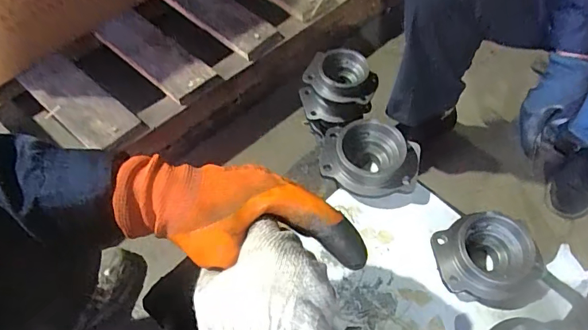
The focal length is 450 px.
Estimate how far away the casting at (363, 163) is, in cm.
56.1
